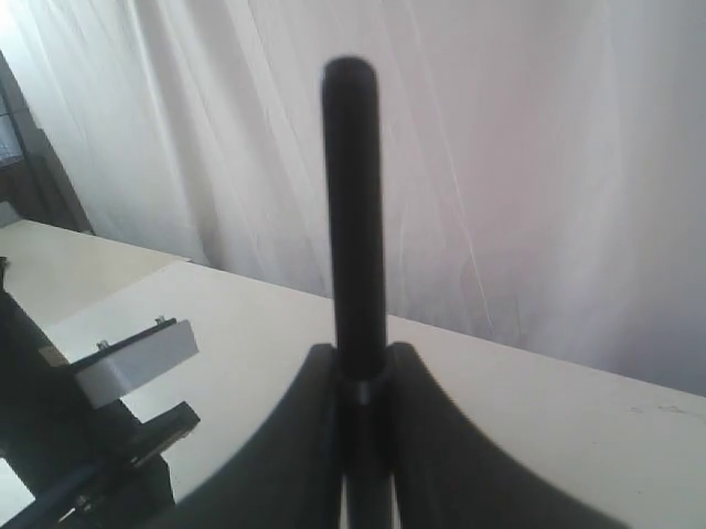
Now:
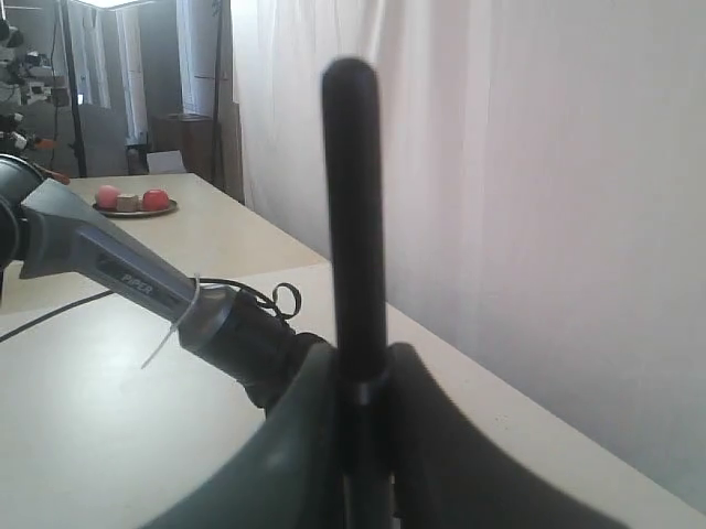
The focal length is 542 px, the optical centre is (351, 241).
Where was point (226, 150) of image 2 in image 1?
[52, 182]
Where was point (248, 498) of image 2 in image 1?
on the gripper
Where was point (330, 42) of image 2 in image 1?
[97, 31]
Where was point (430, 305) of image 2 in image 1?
[291, 264]
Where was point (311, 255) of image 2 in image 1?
[162, 257]
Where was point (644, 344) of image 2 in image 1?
[466, 226]
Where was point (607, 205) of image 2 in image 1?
[391, 107]
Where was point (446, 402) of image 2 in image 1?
on the gripper
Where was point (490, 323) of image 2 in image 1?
hidden
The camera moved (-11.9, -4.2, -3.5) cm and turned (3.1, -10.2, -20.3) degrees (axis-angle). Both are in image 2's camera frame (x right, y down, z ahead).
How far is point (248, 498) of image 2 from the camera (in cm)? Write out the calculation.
Match in image 1: it moves with the camera, so can't triangulate
Estimated depth ≈ 6.6 cm
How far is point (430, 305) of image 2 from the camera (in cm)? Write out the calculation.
Match in image 1: (291, 264)
Lens distortion: small
Corrected for the turn = (291, 264) rotated by (-3.1, 10.2, 20.3) degrees = (376, 287)
Parallax in x = 376 − 430 = -54 px
Pixels from centre = 376 − 351 = 25 px
Depth = (focal length × move right − pixels from centre × move ahead) / parallax = (542 × (-11.9) − 25 × (-3.5)) / (-54) = (-6449.8 − (-87.5)) / (-54) = -6362.3 / (-54) = 117.8 cm
